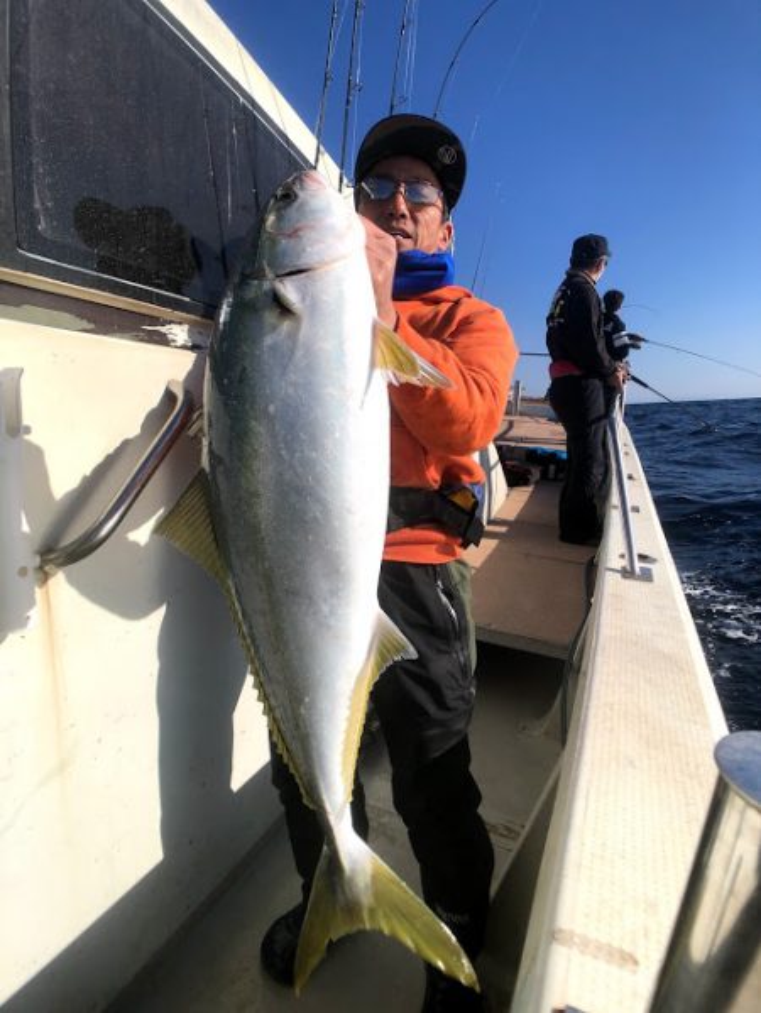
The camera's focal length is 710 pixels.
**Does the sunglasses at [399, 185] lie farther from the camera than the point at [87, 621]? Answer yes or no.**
yes

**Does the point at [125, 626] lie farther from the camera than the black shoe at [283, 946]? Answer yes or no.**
no

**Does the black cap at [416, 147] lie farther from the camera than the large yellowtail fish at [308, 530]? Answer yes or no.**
yes

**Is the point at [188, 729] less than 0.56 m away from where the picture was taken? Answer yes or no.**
no

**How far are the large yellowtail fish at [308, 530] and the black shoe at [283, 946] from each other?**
830 mm

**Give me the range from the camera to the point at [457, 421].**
1038 mm

